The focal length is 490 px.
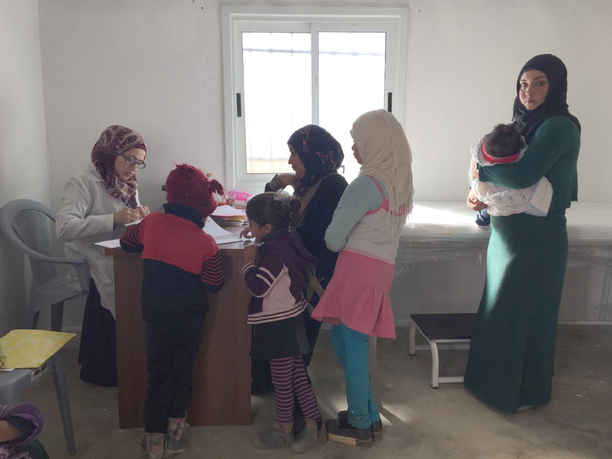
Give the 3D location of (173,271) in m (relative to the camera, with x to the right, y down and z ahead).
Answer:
(-0.43, 0.14, 1.60)

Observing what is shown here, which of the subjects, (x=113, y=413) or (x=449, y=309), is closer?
(x=113, y=413)

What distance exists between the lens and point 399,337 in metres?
2.86

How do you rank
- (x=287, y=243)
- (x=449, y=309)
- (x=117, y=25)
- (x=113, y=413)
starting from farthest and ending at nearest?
1. (x=449, y=309)
2. (x=117, y=25)
3. (x=113, y=413)
4. (x=287, y=243)

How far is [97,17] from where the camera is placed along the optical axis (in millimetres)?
2478

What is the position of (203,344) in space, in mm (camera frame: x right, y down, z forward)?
(-388, 436, 1846)

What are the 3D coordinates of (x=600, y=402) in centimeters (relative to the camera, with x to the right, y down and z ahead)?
(66, 38, 108)

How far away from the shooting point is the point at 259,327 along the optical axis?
1749mm

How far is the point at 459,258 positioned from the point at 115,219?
5.57 ft

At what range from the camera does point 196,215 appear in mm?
1629

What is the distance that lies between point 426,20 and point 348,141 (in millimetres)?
788

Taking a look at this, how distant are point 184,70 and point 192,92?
0.41 ft

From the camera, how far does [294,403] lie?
191 centimetres

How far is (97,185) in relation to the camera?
2125mm

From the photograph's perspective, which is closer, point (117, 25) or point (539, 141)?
point (539, 141)

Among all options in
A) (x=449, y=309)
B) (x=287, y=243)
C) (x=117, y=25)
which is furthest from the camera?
(x=449, y=309)

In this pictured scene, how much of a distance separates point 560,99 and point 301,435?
152 centimetres

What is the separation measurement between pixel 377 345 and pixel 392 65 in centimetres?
160

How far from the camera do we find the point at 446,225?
2334mm

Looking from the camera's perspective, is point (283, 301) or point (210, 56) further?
point (210, 56)

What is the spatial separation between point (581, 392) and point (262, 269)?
1.40 m

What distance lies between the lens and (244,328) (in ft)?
6.09

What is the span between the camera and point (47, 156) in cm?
251
